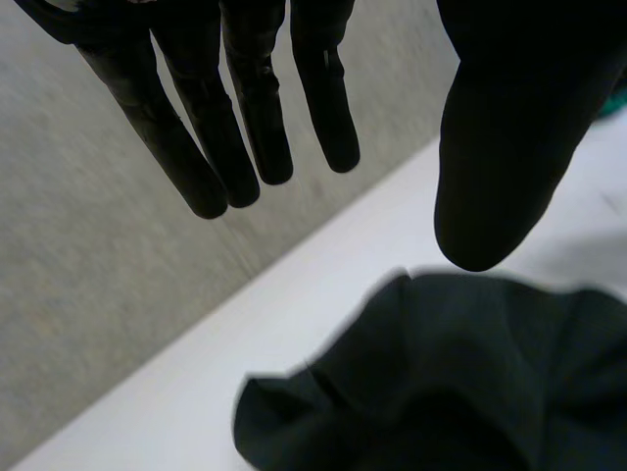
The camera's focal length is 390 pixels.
### What is the distance between the camera and the point at (x=353, y=93)?
A: 28 inches B: 16 inches
A: 28 inches

